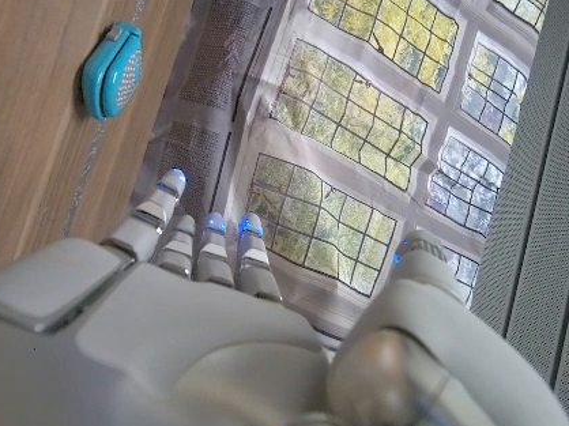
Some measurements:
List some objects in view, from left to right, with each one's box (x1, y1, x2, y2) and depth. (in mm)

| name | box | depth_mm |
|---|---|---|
| teal plastic device | [82, 22, 142, 121] | 257 |
| grey perforated panel | [116, 50, 142, 108] | 286 |
| grey perforated panel | [159, 122, 225, 220] | 581 |

